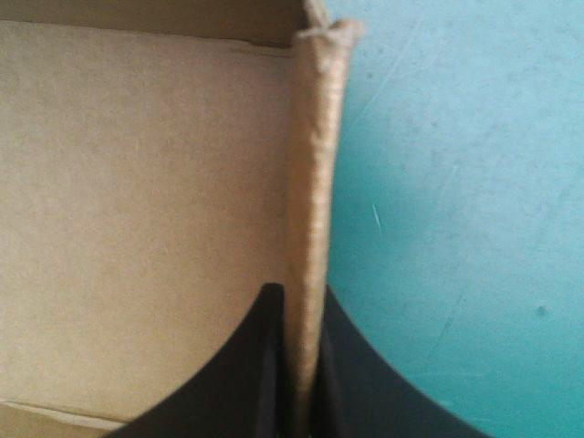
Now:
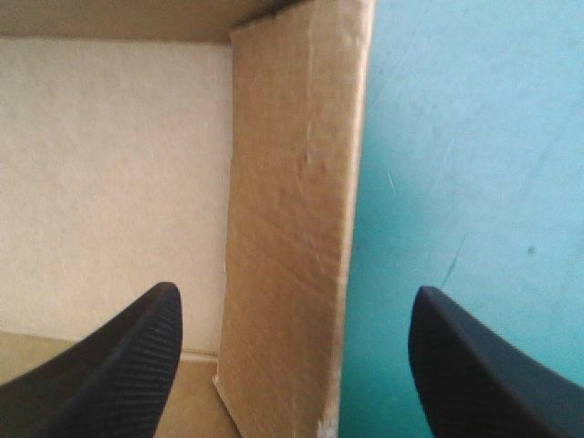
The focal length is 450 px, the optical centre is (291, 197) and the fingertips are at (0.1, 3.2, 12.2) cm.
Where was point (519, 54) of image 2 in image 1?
[546, 58]
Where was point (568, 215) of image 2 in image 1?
out of view
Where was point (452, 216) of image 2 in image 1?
[449, 266]
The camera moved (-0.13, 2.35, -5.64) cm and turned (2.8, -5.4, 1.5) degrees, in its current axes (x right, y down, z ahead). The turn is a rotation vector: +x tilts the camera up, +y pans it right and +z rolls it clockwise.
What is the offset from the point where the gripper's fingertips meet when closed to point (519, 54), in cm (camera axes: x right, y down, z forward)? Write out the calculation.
Same point in image 1: (546, 58)
Lens distortion: small
With the camera's turn undone = (546, 58) rotated by (-2.8, 5.4, -1.5) degrees = (597, 67)
Disparity in x = 597 - 519 = 78 px
Pixels from centre = 597 - 291 = 306 px
Depth = (focal length * move right - pixels from centre * move ahead) / disparity = (450 * (-0.13) - 306 * (-5.64)) / 78 = (-58.5 - (-1725.84)) / 78 = 1667.34 / 78 = 21.4 cm
Right of the camera = (x - centre x) * depth / focal length = (519 - 291) * 21.4 / 450 = 10.8 cm
Down from the camera = (y - centre y) * depth / focal length = (54 - 197) * 21.4 / 450 = -6.8 cm
From the fingertips = (right, down, depth) - fingertips = (10.8, -6.8, 21.4) - (0.1, 3.2, 12.2) = (10.7, -10.0, 9.2) cm
Between the fingers? no
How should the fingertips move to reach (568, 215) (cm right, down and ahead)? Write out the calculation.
Same point in image 1: out of view, so can't triangulate
Depth: about 21.9 cm
Right of the camera: about 13.3 cm
Down from the camera: about 0.9 cm
From the fingertips = (right, down, depth) - fingertips = (13.3, 0.9, 21.9) - (0.1, 3.2, 12.2) = (13.2, -2.3, 9.7) cm
Between the fingers? no
